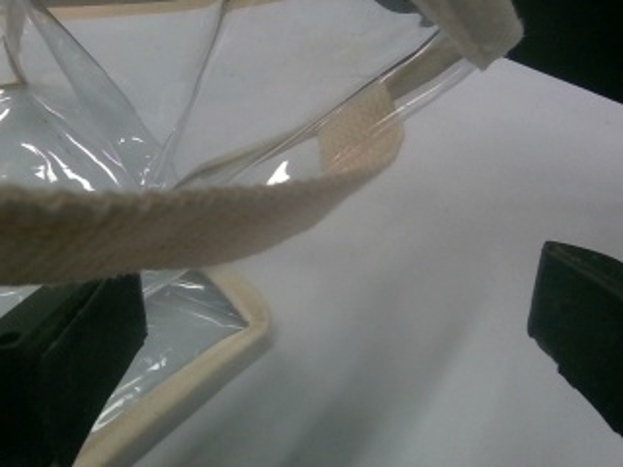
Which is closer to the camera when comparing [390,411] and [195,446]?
[195,446]

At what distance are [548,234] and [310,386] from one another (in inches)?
7.70

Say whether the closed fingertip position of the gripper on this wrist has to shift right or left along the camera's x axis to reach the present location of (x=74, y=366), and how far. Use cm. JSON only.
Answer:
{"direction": "left", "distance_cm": 4.1}

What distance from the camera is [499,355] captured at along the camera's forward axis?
0.626 ft

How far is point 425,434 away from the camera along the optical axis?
15.5 cm

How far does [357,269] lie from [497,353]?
0.073 m

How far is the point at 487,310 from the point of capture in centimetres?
21.0

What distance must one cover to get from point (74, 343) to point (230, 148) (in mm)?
216

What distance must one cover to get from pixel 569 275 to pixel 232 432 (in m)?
0.113

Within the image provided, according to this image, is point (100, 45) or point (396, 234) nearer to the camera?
point (396, 234)

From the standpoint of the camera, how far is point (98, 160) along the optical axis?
0.228 m

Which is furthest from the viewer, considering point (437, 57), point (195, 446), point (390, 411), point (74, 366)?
point (390, 411)

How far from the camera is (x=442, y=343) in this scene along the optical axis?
0.188 meters

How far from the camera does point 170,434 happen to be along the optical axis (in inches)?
5.29

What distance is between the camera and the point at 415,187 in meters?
0.277

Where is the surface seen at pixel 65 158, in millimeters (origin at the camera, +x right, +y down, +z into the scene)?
(-134, -41, 224)

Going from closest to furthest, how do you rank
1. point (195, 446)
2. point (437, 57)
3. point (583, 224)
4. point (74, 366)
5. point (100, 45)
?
point (74, 366)
point (437, 57)
point (195, 446)
point (583, 224)
point (100, 45)

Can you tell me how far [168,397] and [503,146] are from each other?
1.052 feet

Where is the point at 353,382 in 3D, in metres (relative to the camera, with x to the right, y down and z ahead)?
(0.016, 0.058, 0.164)

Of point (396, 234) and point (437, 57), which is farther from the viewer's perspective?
point (396, 234)

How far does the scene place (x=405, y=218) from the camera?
0.250 m

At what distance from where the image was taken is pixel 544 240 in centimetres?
26.5

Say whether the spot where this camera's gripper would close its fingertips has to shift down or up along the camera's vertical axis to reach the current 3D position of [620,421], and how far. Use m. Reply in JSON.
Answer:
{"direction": "down", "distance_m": 0.024}

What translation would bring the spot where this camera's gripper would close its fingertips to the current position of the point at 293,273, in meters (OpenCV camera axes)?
(-0.014, 0.011, 0.085)

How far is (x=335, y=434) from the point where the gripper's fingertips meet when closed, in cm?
7.1

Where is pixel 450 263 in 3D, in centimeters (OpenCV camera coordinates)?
(7.4, 1.6, 22.9)

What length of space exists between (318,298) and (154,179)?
0.113 metres
